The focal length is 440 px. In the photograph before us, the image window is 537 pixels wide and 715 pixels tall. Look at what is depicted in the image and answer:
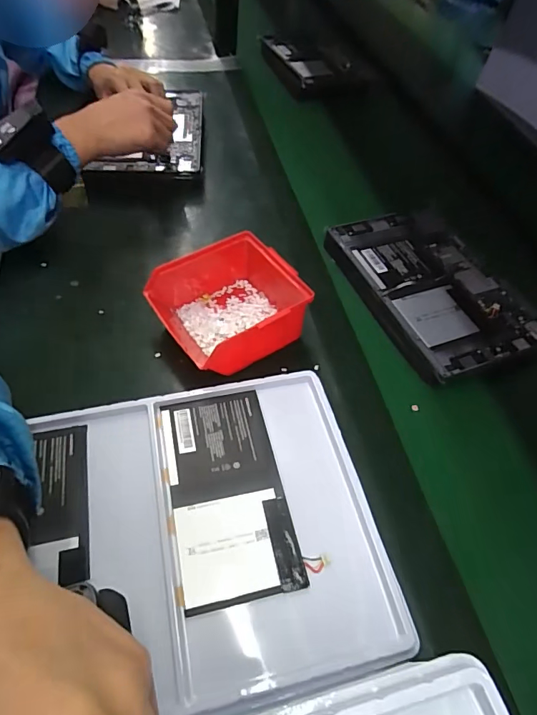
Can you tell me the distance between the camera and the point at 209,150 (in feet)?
2.36

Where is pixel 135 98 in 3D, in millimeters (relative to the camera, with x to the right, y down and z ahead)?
(-168, -325, 559)

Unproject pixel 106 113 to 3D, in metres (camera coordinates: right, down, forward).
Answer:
(-0.196, -0.296, 0.538)

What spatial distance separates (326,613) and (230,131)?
28.25 inches

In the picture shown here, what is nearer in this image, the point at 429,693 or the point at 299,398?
the point at 429,693

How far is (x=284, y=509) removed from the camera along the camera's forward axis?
0.35 meters

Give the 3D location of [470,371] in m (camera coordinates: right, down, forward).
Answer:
(0.209, 0.015, 0.457)

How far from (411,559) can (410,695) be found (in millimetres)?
158

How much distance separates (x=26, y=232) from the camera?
511 millimetres

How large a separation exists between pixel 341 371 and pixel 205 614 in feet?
0.84

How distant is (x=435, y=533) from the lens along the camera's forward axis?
0.36 meters

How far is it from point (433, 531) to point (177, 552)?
20.9 cm

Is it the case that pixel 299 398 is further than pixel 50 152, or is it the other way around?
pixel 50 152

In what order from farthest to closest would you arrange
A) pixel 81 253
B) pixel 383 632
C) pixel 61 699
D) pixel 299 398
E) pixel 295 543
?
pixel 81 253 > pixel 299 398 > pixel 295 543 > pixel 383 632 > pixel 61 699

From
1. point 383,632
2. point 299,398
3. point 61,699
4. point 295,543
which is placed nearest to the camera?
point 61,699

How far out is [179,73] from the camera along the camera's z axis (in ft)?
3.00

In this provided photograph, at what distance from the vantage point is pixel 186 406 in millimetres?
408

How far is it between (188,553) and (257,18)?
1.39 metres

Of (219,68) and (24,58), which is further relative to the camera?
(219,68)

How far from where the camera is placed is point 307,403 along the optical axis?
0.42 m

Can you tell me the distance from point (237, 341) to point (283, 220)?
0.28 metres

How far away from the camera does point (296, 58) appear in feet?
3.10

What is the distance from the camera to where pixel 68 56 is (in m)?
0.76
